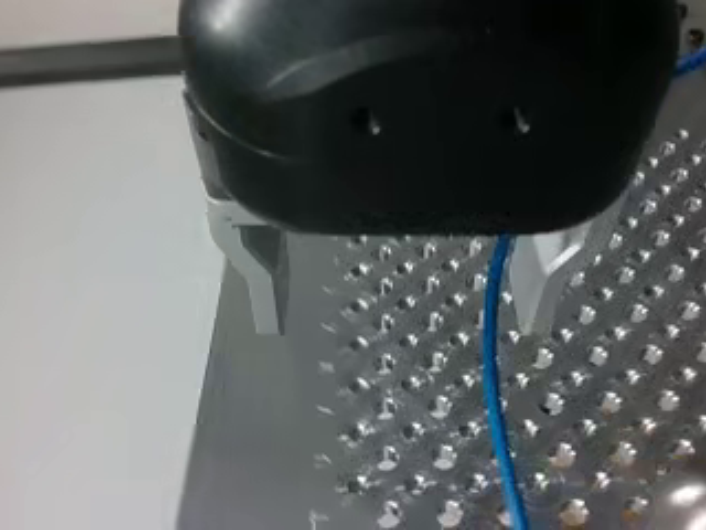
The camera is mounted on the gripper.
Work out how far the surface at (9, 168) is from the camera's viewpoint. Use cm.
About 41.9 centimetres.
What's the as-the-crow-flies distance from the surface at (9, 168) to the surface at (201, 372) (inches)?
About 9.2 inches.
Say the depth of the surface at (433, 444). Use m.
About 0.237 metres.
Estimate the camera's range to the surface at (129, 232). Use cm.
About 35.3 centimetres.
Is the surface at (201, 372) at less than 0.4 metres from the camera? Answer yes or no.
Yes.
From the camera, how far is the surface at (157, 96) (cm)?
About 46.9 centimetres.
